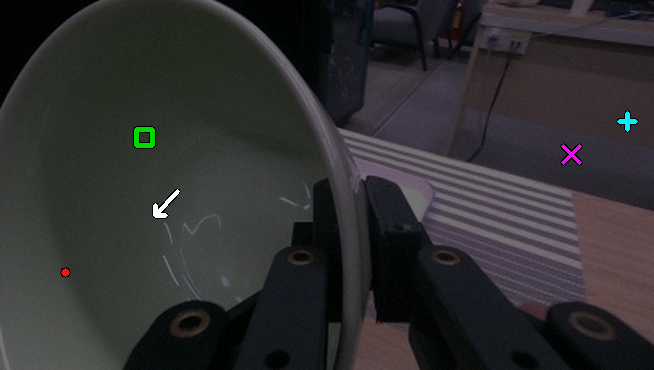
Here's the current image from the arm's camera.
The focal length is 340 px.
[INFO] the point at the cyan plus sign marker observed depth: 1.258 metres.
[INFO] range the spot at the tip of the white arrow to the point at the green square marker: 0.039 metres.
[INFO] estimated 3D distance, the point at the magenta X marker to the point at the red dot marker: 2.286 metres.
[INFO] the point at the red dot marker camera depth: 0.145 metres.
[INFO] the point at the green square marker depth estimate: 0.164 metres.
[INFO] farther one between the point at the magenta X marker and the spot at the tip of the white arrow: The point at the magenta X marker.
